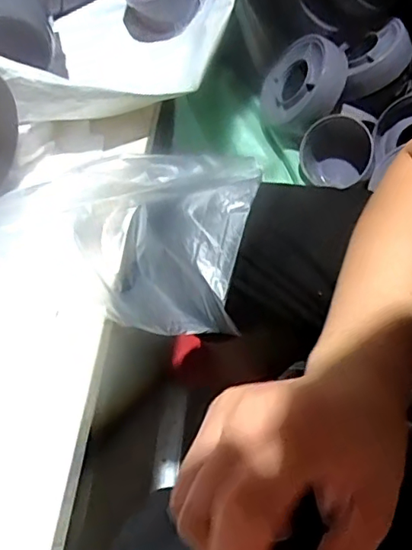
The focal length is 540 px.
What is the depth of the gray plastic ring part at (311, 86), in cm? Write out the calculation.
Edges: (306, 35), (306, 126)
Real size ≈ 14.3 cm
Size in pixels = 126 - 35 = 91 px
Depth = focal length × real size / size in pixels = 540 × 14.3 / 91 = 84.9 cm
